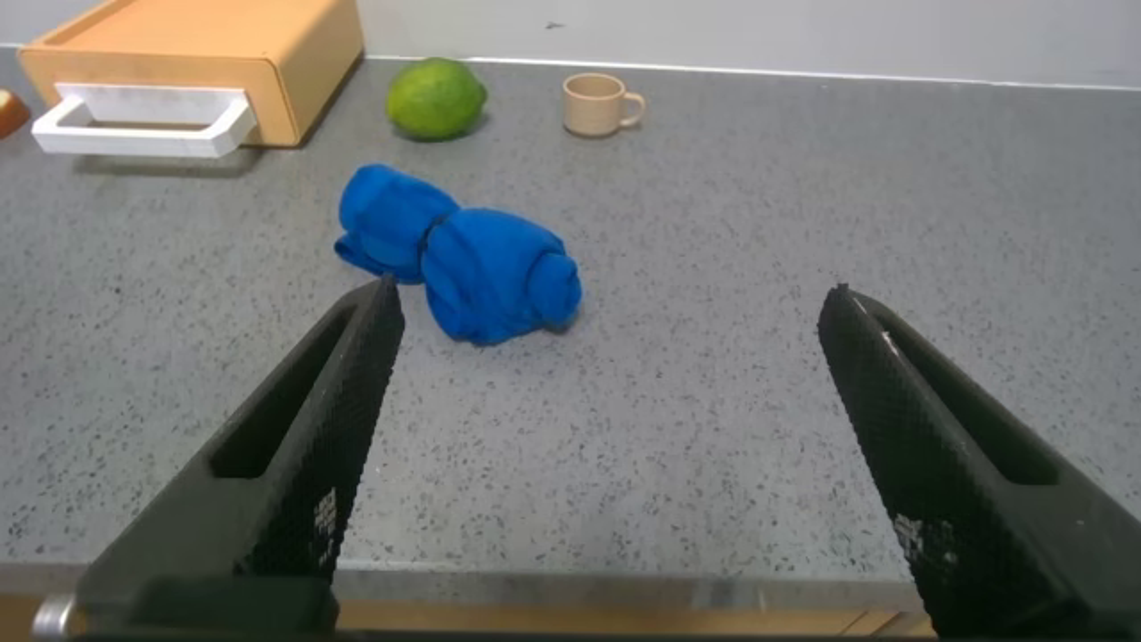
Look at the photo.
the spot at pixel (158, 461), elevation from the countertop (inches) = 0.0
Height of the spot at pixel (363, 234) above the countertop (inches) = 1.3
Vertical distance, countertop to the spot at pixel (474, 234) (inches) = 2.0
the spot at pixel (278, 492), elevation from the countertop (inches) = 7.3
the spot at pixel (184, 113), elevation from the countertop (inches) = 1.4
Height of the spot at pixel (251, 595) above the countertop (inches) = 7.5
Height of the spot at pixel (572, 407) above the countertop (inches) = 0.0
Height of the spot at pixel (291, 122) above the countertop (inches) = 1.0
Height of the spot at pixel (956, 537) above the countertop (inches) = 7.1
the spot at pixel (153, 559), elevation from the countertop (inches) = 7.5
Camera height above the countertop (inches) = 10.0
